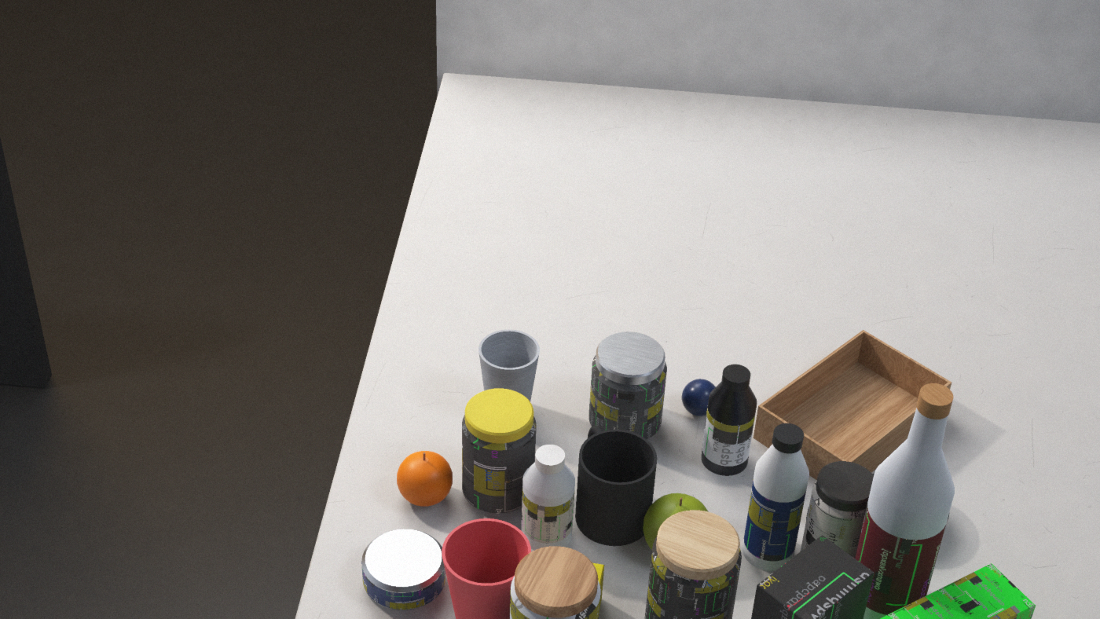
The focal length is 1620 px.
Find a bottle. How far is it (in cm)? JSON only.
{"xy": [729, 423], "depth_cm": 174.4}
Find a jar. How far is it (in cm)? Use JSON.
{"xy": [628, 384], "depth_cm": 176.8}
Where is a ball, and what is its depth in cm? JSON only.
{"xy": [697, 396], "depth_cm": 184.0}
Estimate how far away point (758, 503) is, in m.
1.64
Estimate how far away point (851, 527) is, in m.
1.60
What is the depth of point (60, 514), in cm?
265.2
